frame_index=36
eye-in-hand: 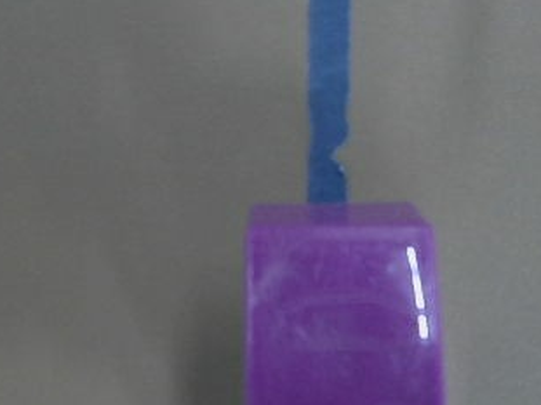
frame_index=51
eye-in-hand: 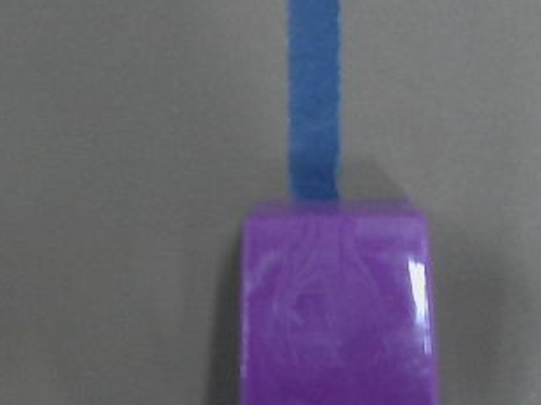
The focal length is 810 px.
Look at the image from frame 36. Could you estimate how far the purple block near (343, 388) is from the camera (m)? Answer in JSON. {"estimate_m": 0.136}
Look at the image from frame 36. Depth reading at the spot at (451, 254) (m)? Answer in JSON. {"estimate_m": 0.196}
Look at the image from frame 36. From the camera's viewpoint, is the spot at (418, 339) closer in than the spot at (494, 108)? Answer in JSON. {"estimate": true}
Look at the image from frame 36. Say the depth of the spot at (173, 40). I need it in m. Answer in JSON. {"estimate_m": 0.193}
